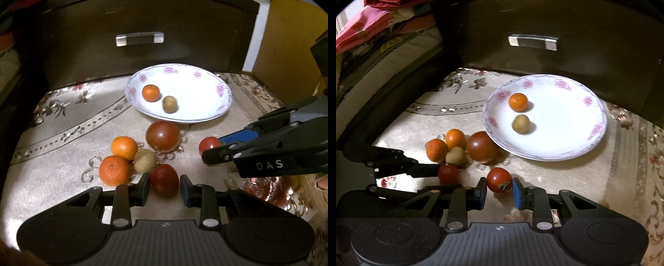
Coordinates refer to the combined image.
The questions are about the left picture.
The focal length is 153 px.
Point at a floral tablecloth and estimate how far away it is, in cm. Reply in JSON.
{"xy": [61, 126], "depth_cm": 21.6}
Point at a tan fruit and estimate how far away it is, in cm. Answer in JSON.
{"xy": [145, 161], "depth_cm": 16.4}
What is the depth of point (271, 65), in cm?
61.4
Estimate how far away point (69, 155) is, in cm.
18.3
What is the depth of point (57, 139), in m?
0.199
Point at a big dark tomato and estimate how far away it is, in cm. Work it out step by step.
Position in the image: (163, 136)
Edges: (146, 130), (179, 142)
Size in pixels = √((179 − 146)² + (142 − 130)²) = 35 px
True size ≈ 4.2 cm
Depth = focal length × true size ÷ size in pixels = 153 × 4.2 ÷ 35 = 18.4 cm
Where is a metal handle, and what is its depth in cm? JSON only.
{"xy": [140, 39], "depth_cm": 23.4}
